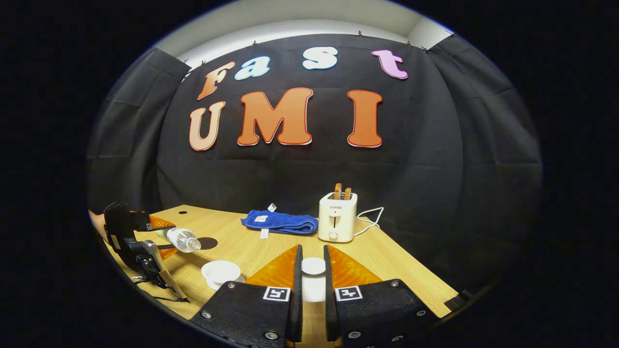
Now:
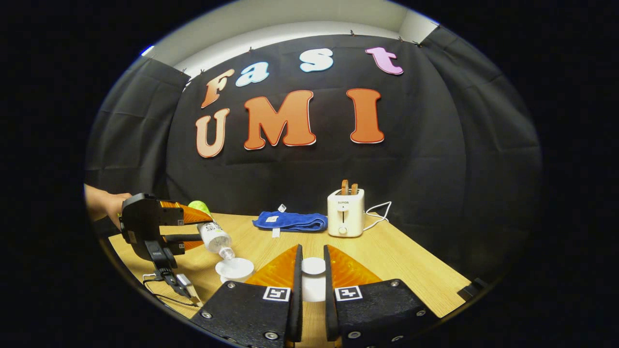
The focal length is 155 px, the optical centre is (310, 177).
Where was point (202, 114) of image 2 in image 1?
[198, 106]
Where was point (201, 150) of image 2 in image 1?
[193, 143]
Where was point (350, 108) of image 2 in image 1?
[350, 110]
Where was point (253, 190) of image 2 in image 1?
[243, 187]
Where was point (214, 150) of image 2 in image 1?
[207, 144]
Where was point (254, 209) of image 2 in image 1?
[243, 207]
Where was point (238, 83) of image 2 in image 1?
[237, 76]
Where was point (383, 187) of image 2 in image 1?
[376, 192]
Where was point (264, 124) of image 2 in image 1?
[259, 120]
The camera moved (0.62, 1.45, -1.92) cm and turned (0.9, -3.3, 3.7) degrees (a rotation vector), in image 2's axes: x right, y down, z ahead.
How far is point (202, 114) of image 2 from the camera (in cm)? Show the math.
In image 1: (198, 106)
Lens distortion: too large to triangulate
Estimated depth ≈ 77.4 cm
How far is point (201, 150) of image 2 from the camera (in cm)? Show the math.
In image 1: (193, 143)
Lens distortion: too large to triangulate
Estimated depth ≈ 77.9 cm
